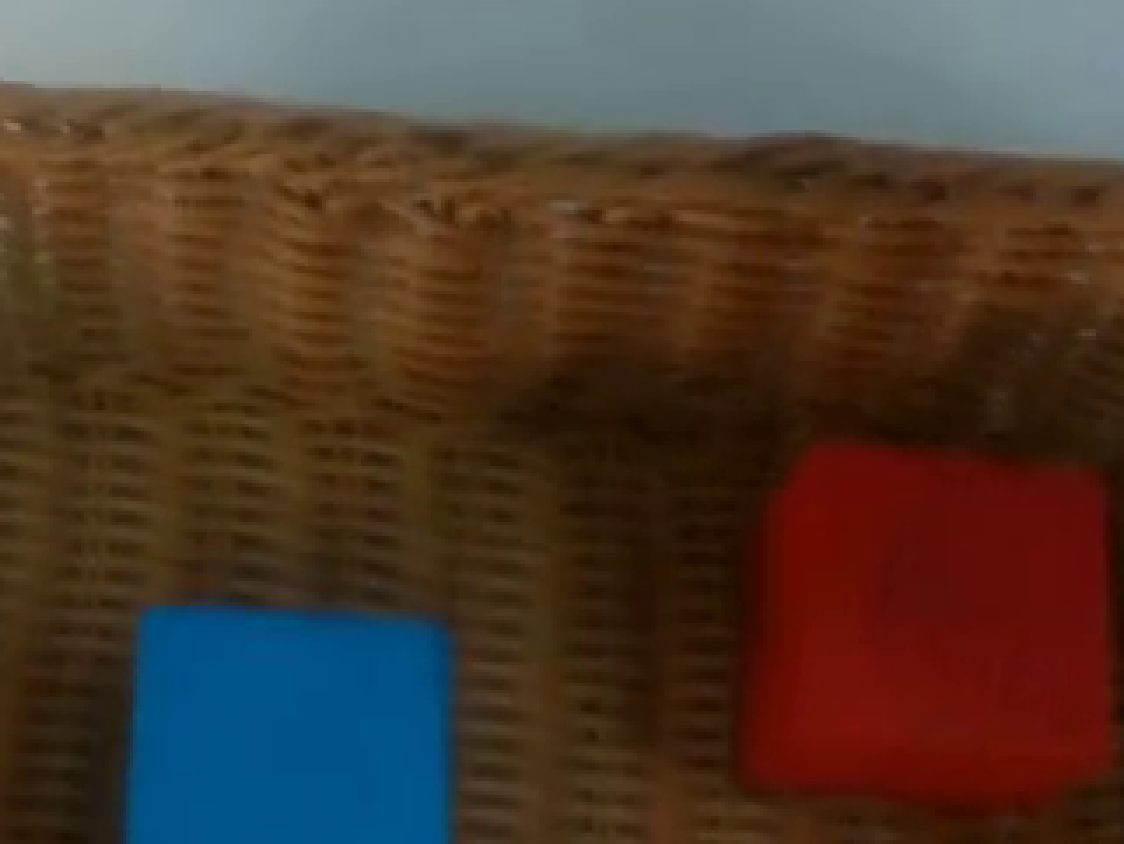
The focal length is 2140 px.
> What's the depth of the basket in this frame?
Depth: 16.0 inches.
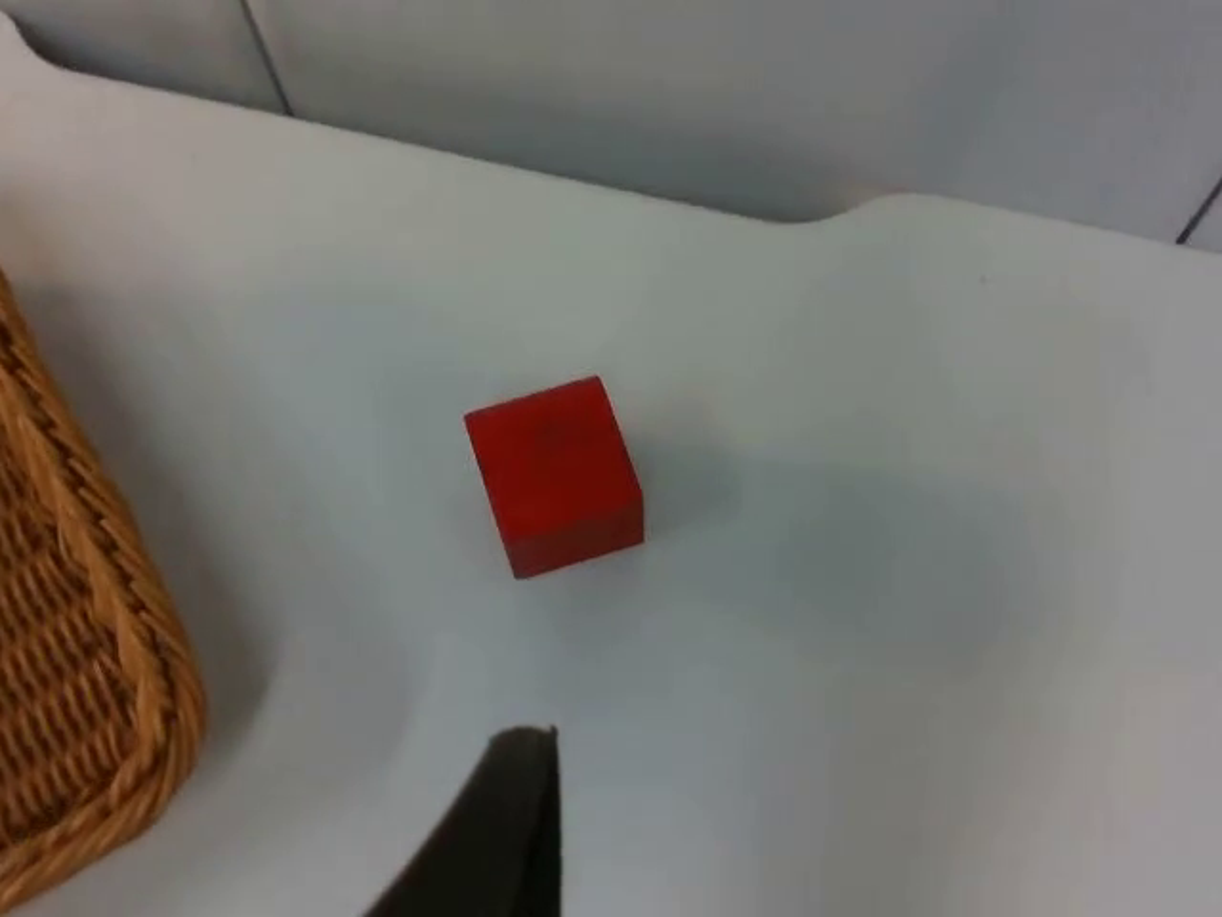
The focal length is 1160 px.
> What's the depth of the basket in this frame?
Depth: 15.7 inches.
